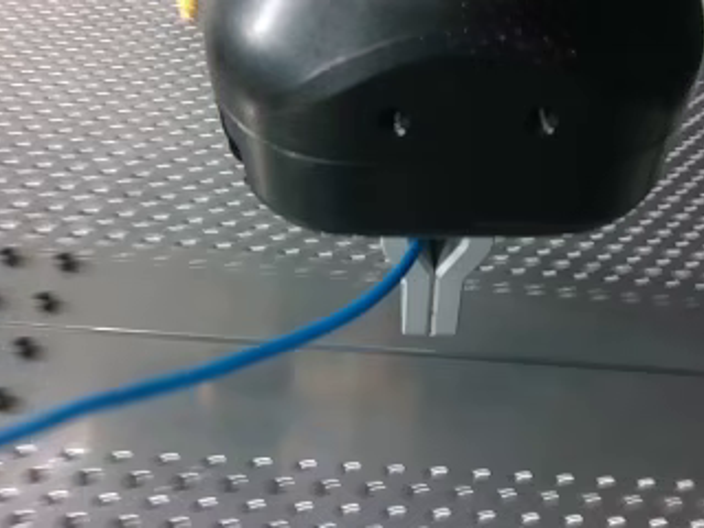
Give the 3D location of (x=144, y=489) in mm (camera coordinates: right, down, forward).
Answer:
(-87, 95, 283)

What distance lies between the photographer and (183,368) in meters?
0.330

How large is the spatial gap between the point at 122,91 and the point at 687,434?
0.438 meters

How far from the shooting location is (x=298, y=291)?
14.80 inches

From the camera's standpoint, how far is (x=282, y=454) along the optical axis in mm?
301

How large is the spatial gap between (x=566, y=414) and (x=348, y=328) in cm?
12.1

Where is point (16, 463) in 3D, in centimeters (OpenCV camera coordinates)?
(-14.1, 8.4, 28.6)

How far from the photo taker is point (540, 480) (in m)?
0.304

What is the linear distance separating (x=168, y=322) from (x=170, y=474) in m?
0.087

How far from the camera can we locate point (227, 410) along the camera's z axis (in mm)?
314

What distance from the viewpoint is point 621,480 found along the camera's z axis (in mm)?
308

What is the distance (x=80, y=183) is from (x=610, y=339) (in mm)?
332

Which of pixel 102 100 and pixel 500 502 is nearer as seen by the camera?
pixel 500 502

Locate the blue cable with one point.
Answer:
(181,381)

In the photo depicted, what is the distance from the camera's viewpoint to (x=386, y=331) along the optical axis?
361mm

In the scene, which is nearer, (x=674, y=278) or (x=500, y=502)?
(x=500, y=502)

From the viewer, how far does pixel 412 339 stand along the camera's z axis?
0.358 metres

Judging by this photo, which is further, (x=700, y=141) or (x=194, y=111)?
(x=700, y=141)
